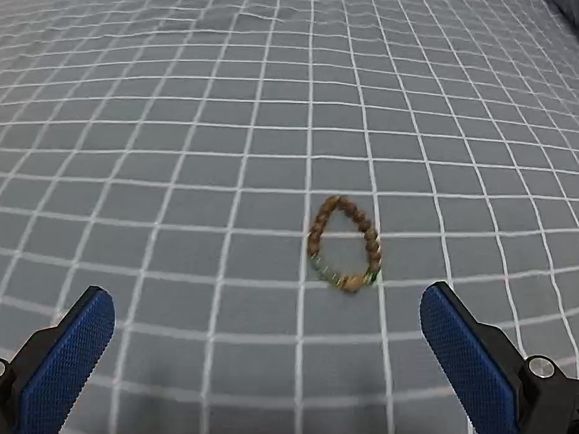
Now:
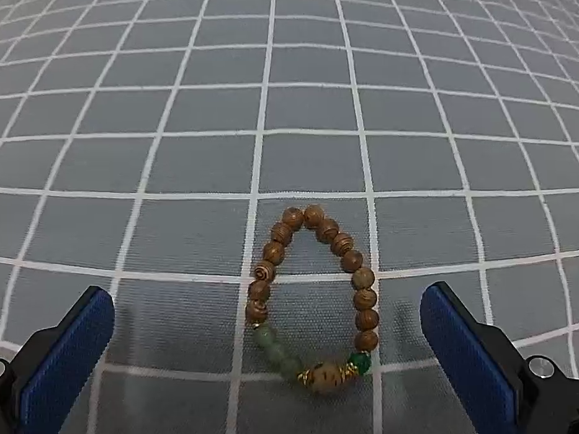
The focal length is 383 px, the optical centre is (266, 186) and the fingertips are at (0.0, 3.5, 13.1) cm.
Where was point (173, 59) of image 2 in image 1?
[247, 108]
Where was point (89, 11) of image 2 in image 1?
[175, 65]
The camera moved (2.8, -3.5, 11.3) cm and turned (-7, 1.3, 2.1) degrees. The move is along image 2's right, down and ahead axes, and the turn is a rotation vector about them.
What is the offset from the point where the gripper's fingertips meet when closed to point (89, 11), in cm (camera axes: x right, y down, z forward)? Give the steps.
Same point in image 1: (175, 65)
Lens distortion: too large to triangulate
Estimated depth ≈ 26.2 cm
Right of the camera ≈ -14.3 cm
Down from the camera ≈ -14.2 cm
From the fingertips = (right, down, depth) - fingertips = (-14.3, -14.2, 26.2) - (0.0, 3.5, 13.1) = (-14.3, -17.7, 13.1) cm
Is that point where the fingertips would close? no
